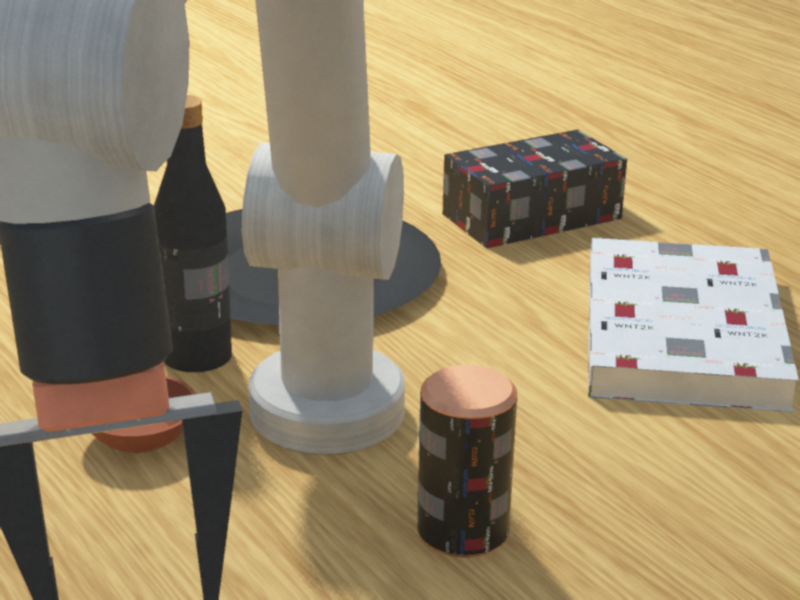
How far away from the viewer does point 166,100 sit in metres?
0.710

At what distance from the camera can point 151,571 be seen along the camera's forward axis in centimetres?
102.1

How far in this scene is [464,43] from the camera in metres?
2.050

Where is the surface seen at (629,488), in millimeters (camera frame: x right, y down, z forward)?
(172, 141, 1116)

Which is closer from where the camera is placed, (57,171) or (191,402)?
(57,171)

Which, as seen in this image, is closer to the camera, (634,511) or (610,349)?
(634,511)

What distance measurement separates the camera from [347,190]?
106.8cm

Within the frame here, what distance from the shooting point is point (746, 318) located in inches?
50.84

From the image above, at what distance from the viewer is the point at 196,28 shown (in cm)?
209.2

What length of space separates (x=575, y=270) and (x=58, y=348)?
2.667 ft

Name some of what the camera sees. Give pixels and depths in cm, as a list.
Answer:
- bottle (194, 252): 120.5 cm
- can (466, 459): 99.6 cm

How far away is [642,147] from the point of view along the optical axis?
1.721 metres

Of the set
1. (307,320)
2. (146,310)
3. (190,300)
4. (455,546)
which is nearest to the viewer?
(146,310)

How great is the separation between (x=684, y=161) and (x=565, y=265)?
0.313 meters

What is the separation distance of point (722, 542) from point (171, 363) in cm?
48.3

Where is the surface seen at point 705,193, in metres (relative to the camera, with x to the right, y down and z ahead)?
(0.330, -0.115, 1.606)

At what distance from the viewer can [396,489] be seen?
3.643 ft

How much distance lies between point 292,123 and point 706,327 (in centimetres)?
44.3
